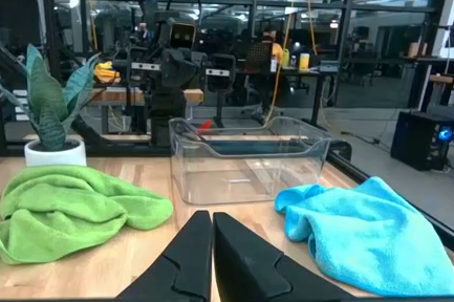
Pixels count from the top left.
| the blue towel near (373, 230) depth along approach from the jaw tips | 28 centimeters |
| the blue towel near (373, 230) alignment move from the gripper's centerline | right by 23 centimeters, down by 17 centimeters |
